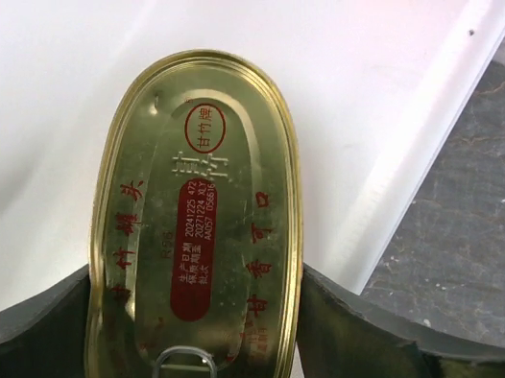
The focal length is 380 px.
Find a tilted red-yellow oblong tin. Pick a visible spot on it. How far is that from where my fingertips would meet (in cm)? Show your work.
Where the fingertips would meet: at (195, 273), depth ≈ 14.9 cm
Tilted red-yellow oblong tin: at (196, 192), depth ≈ 13.4 cm
Ahead = object depth - fingertip depth = 13.4 - 14.9 = -1.5 cm
Right of the fingertips ≈ 0.0 cm
Down from the fingertips ≈ -3.1 cm
Total distance = √(ahead² + right² + down²) = √((-1.5)² + 0.0² + (-3.1)²) = 3.4 cm
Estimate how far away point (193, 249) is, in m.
0.130
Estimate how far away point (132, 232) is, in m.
0.131
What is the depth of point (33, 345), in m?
0.084
